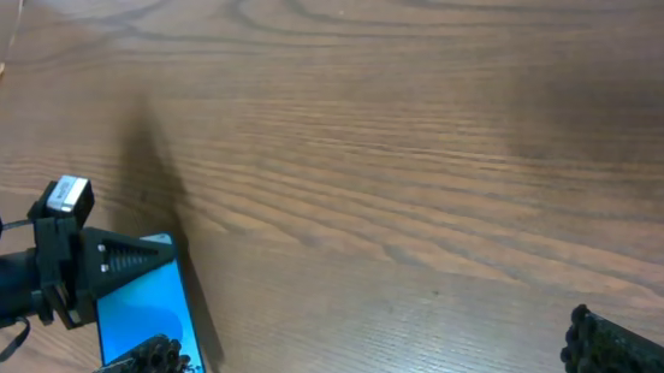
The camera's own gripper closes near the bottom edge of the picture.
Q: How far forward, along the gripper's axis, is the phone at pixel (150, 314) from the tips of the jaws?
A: Around 19.9 centimetres.
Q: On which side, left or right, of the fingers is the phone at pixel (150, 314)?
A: Left.
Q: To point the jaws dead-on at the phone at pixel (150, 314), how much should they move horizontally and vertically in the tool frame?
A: Left by 18.2 centimetres; down by 14.9 centimetres.
